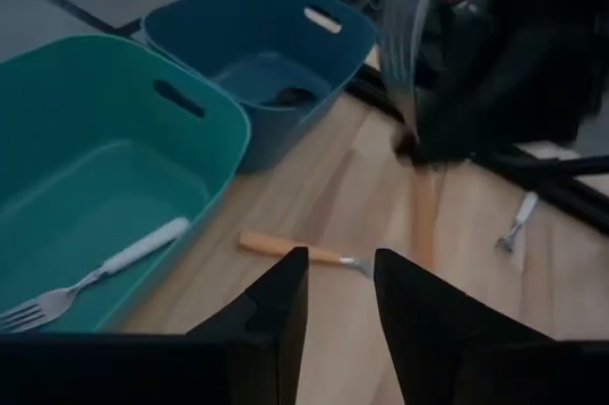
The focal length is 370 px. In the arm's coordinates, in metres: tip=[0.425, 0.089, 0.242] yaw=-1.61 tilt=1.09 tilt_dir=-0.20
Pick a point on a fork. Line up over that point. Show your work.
Fork: at (39, 310)
Spot straight below the gripper: below the image
Error right in the image ≈ -0.170 m
Error up in the image ≈ 0.067 m
Image right, in the arm's axes = (cos(yaw), sin(yaw)) = (cos(-1.61), sin(-1.61)) = (-0.039, -0.999)
Image up, in the arm's axes = (-sin(yaw), cos(yaw)) = (0.999, -0.039)
Move = error right · image right + error up · image up = -0.170 · (-0.039, -0.999) + 0.067 · (0.999, -0.039) = (0.074, 0.167) m
Goal = tip + move = (0.425, 0.089) + (0.074, 0.167) = (0.499, 0.256) m
Distance to move = √(0.074² + 0.167²) = 0.183 m
Already lined up (within 0.02 m)? 0.183 ≥ 0.02, so no
